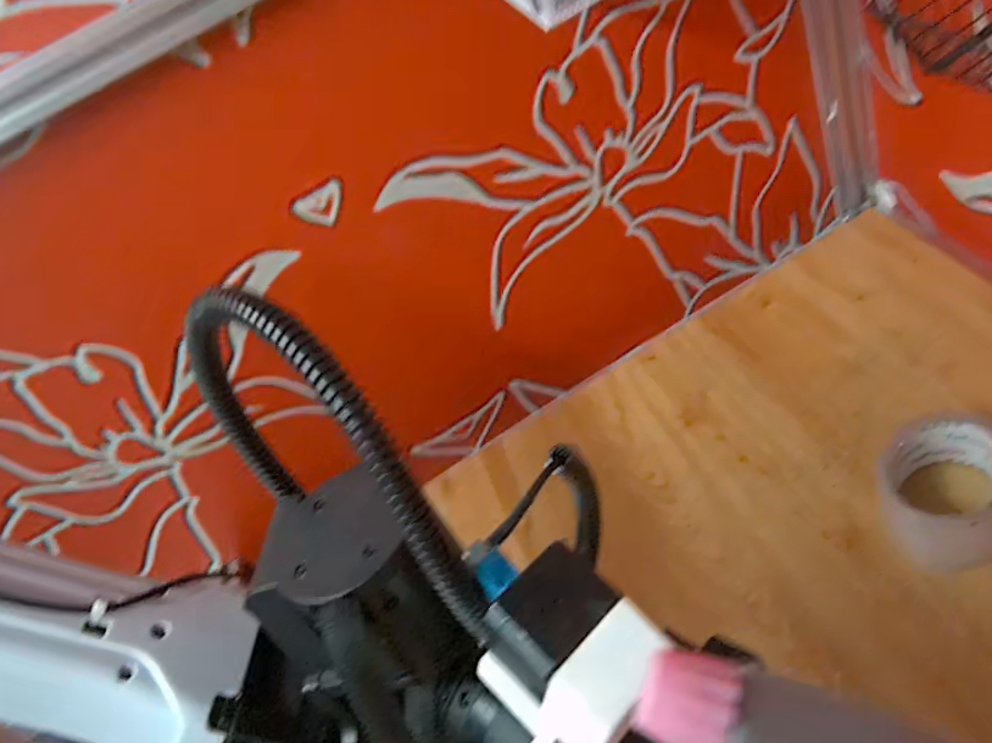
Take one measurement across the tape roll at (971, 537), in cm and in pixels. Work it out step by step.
True span ≈ 10.3 cm
Edges: (952, 415), (952, 570)
Apparent span = 570 - 415 = 155 px
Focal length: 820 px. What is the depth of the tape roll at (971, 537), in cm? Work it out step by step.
Depth = focal length × true span / apparent span = 820 × 10.3 / 155 = 54.5 cm
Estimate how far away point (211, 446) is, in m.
0.74
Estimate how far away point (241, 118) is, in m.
0.62
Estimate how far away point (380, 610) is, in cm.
29.5
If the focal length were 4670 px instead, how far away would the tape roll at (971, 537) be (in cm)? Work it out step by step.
Depth = focal length × true span / apparent span = 4670 × 10.3 / 155 = 310.3 cm
